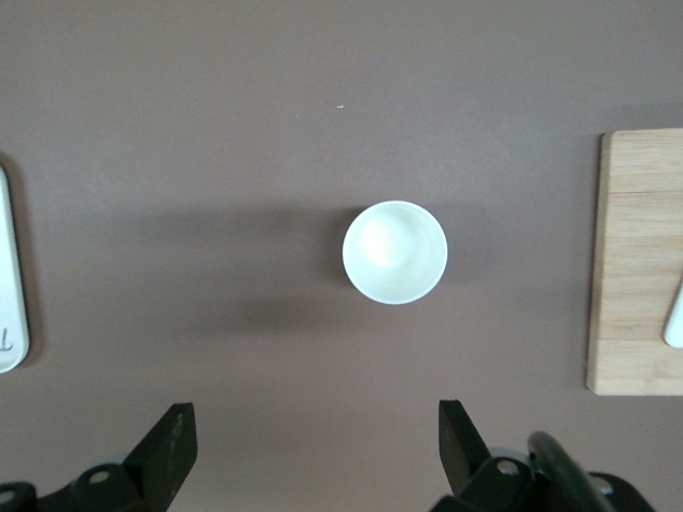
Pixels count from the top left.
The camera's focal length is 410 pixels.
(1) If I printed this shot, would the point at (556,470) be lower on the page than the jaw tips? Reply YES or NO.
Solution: YES.
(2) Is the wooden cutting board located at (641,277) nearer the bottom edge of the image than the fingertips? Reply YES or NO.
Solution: NO.
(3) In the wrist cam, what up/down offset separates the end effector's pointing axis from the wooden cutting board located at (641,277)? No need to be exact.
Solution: 2 centimetres up.
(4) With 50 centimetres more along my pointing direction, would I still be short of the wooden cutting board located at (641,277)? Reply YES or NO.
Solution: NO.
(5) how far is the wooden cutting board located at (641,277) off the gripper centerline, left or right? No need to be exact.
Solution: 28 centimetres to the right.
